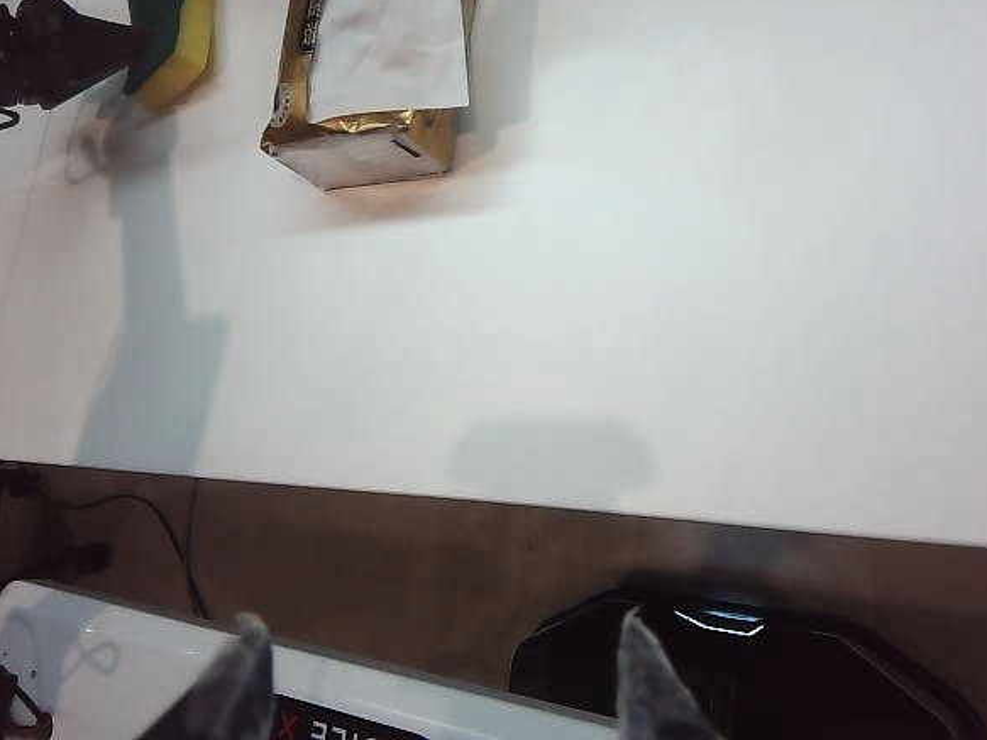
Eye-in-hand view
**What advance is still needed to bring the fingertips level with the tissue pack in cm?**
34.8 centimeters

**For the next grasp on the tissue pack, shift left or shift right?**
left

